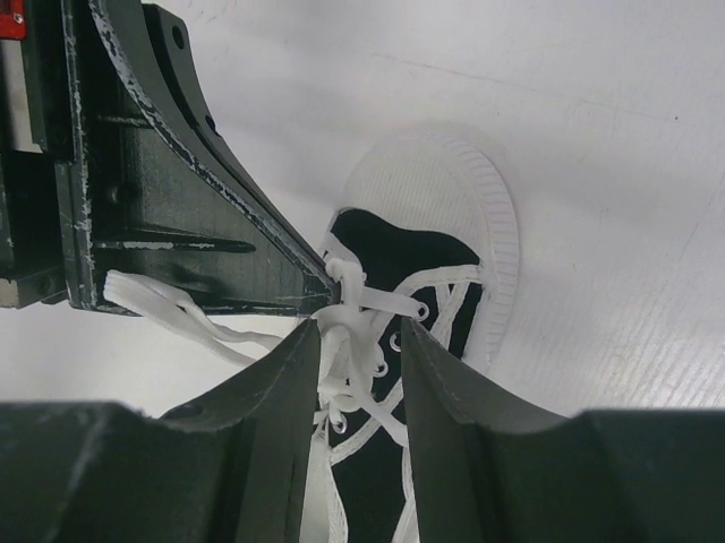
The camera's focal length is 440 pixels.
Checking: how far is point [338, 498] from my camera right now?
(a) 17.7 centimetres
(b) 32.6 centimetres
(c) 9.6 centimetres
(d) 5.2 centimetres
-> (a)
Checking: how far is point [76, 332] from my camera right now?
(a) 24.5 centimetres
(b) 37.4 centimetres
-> (b)
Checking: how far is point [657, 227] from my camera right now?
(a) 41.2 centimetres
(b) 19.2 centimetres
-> (b)
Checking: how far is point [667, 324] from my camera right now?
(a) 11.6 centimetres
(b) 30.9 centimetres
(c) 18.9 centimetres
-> (c)
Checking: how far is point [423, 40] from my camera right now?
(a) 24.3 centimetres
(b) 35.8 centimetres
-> (a)
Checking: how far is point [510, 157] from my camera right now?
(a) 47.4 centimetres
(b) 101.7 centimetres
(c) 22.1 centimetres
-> (c)
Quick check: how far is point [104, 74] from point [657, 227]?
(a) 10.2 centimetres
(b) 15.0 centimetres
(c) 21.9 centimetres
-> (c)
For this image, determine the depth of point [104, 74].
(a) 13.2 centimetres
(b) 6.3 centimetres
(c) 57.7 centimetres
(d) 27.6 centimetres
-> (a)
